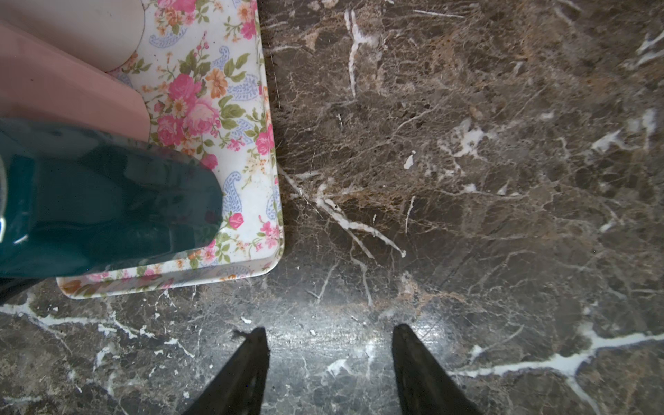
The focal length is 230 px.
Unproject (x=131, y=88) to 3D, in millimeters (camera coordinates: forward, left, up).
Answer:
(213, 184, 100)

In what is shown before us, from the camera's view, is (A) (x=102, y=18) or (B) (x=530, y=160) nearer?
(B) (x=530, y=160)

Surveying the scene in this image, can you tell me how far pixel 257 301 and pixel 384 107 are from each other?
18.3cm

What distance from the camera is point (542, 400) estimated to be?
163mm

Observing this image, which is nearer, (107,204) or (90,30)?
(107,204)

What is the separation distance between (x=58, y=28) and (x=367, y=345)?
1.098 feet

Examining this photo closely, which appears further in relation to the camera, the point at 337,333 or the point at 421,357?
the point at 337,333

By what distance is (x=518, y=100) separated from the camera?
0.571 ft

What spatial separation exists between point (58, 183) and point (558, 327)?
0.981 feet

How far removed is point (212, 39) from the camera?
0.687 feet

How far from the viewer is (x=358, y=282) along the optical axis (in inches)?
7.26

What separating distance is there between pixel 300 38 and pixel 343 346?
0.24 metres

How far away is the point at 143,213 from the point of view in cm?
13.6

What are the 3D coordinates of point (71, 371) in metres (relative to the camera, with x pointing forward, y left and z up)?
(0.218, 0.245, -0.147)

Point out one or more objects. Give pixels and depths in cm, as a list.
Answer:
- tabletop (467,180): 17.7 cm

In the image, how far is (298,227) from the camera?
0.634ft

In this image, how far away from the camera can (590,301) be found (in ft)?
0.53

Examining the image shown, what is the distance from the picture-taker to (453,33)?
0.18m
